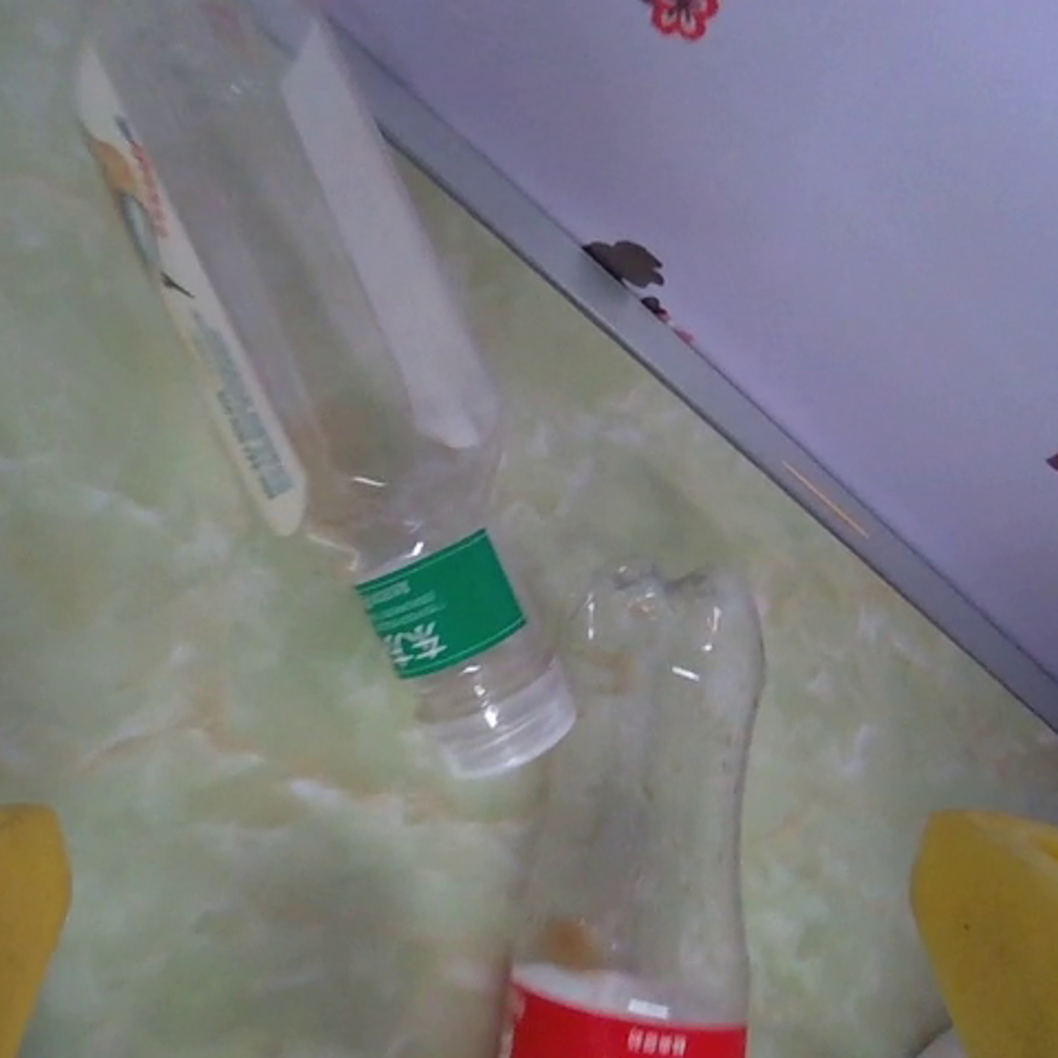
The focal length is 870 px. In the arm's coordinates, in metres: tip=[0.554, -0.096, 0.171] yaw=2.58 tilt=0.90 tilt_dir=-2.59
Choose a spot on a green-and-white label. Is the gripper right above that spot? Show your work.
Green-and-white label: at (446, 607)
Where the gripper would land: (201, 776)
Gap right in the image ≈ 0.044 m
Gap up in the image ≈ 0.041 m
Image right, in the arm's axes = (cos(yaw), sin(yaw)) = (cos(2.58), sin(2.58)) = (-0.846, 0.533)
Image up, in the arm's axes = (-sin(yaw), cos(yaw)) = (-0.533, -0.846)
Move = gap right * image right + gap up * image up = 0.044 * (-0.846, 0.533) + 0.041 * (-0.533, -0.846) = (-0.059, -0.011) m
Target = tip + move = (0.554, -0.096) + (-0.059, -0.011) = (0.495, -0.107) m
Distance to move = sqrt((-0.059)^2 + (-0.011)^2) = 0.060 m
Lined up (within 0.02 m)? 0.060 >= 0.02, so no
